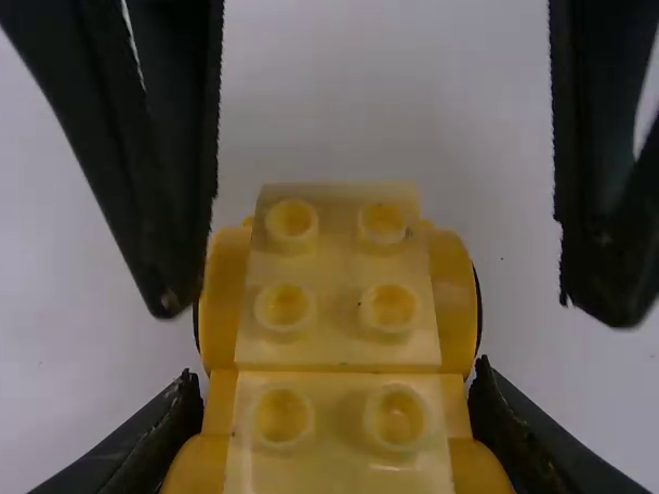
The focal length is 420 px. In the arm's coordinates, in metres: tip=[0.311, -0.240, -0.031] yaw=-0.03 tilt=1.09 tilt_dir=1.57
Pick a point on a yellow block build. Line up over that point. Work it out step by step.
Yellow block build: pixel (337, 295)
Going straight down, the gripper lands at: (324, 398)
Offset right in the picture ≈ 0.005 m
Offset up in the picture ≈ 0.007 m
Picture right, in the arm's axes = (cos(yaw), sin(yaw)) = (cos(-0.03), sin(-0.03)) = (1.000, -0.030)
Picture up, in the arm's axes = (-sin(yaw), cos(yaw)) = (0.030, 1.000)
Move = offset right * picture right + offset up * picture up = 0.005 * (1.000, -0.030) + 0.007 * (0.030, 1.000) = (0.005, 0.007) m
New position = tip + move = (0.311, -0.240) + (0.005, 0.007) = (0.316, -0.233) m
Length of the move = sqrt(0.005^2 + 0.007^2) = 0.009 m
Lined up before the move (within 0.02 m)? 0.009 < 0.02, so yes
